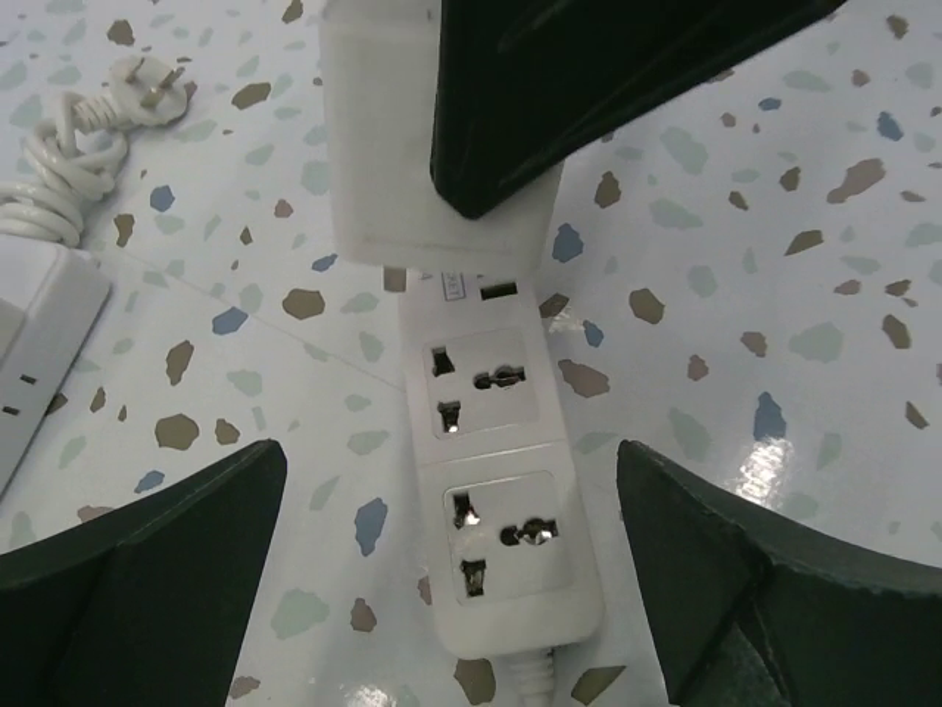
When shrinking the frame from the left edge only, which survives the crop longest, the small white socket strip at column 511, row 558 or the power strip at column 53, row 290? The small white socket strip.
If the column index for the small white socket strip at column 511, row 558 were accidentally copied from the power strip at column 53, row 290, would it be too small or too large, with columns numbered left to right? Too small.
